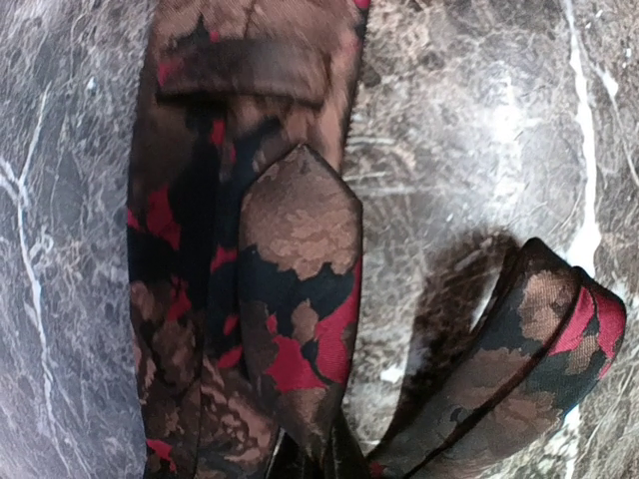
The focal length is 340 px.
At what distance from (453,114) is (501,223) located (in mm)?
34

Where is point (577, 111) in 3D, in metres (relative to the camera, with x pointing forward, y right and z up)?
(0.079, 0.083, 0.040)

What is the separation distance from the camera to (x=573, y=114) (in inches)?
3.13

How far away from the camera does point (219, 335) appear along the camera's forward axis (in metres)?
0.105

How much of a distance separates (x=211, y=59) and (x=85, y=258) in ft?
0.283

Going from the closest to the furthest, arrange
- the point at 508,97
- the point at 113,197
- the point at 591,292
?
the point at 591,292, the point at 508,97, the point at 113,197

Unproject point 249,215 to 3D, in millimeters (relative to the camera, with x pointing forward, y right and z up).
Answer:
(87, -16, 7)

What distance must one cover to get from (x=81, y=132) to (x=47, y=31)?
57mm

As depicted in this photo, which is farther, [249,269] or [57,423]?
[57,423]

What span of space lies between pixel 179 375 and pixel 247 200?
0.227 feet

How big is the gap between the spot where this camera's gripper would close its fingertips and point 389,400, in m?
0.027

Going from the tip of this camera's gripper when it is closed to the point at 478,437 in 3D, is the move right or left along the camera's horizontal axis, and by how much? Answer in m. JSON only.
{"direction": "right", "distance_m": 0.043}

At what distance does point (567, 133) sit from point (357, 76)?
6.7cm

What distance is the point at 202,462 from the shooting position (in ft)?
0.375

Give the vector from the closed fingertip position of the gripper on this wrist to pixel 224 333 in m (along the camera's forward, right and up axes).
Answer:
(0.012, -0.030, 0.024)

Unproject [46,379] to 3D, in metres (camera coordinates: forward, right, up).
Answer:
(0.131, -0.138, -0.072)

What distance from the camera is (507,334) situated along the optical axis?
0.225 feet

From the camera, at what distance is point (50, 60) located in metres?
0.099

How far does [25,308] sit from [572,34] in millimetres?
249

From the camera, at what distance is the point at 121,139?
100mm

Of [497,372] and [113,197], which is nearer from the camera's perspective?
[497,372]

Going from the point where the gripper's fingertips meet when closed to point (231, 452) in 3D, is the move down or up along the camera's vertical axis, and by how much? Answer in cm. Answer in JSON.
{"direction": "down", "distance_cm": 2.7}

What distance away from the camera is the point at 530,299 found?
6.5cm

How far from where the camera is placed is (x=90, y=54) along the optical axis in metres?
0.096

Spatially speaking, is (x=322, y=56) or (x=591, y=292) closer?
(x=591, y=292)

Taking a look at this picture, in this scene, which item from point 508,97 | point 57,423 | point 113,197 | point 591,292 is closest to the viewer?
point 591,292

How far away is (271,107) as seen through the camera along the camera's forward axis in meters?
0.089
